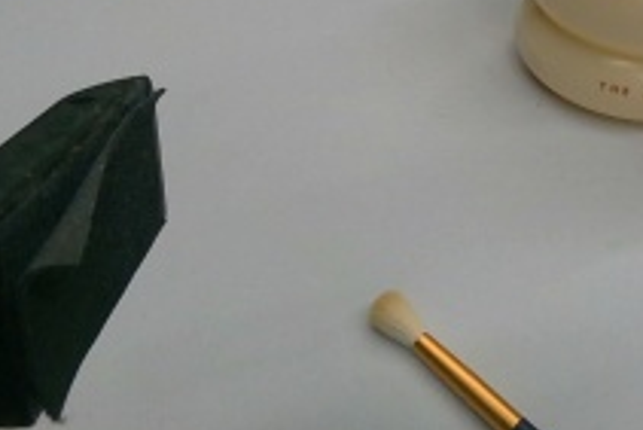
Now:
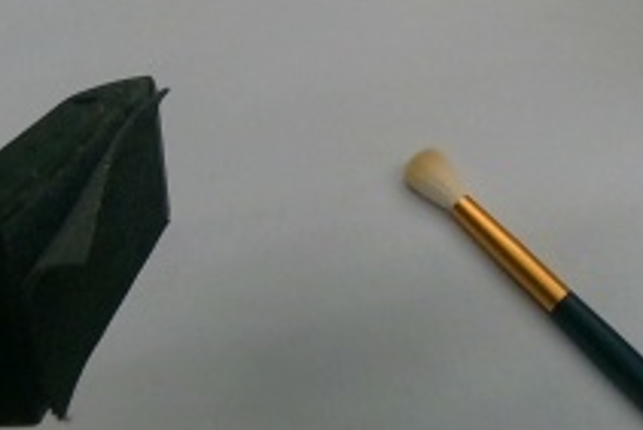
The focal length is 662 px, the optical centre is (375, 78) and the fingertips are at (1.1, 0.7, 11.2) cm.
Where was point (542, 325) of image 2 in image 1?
out of view
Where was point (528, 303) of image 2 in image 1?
out of view
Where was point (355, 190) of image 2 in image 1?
[324, 334]
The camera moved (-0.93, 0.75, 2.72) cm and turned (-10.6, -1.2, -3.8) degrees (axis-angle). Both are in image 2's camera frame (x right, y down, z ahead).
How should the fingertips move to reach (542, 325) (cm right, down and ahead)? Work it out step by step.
In image 1: out of view, so can't triangulate
Depth by eye ≈ 16.0 cm
Right of the camera = (x - centre x) · depth / focal length = (542 - 375) · 16.0 / 662 = 4.0 cm
Down from the camera = (y - centre y) · depth / focal length = (325 - 78) · 16.0 / 662 = 6.0 cm
Offset = (right, down, depth) - fingertips = (4.0, 6.0, 16.0) - (1.1, 0.7, 11.2) = (2.9, 5.3, 4.8) cm
Between the fingers? no
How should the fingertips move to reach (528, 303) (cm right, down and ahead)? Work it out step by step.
In image 1: out of view, so can't triangulate
Depth by eye ≈ 16.3 cm
Right of the camera = (x - centre x) · depth / focal length = (528 - 375) · 16.3 / 662 = 3.8 cm
Down from the camera = (y - centre y) · depth / focal length = (303 - 78) · 16.3 / 662 = 5.5 cm
Offset = (right, down, depth) - fingertips = (3.8, 5.5, 16.3) - (1.1, 0.7, 11.2) = (2.7, 4.8, 5.1) cm
Between the fingers? no
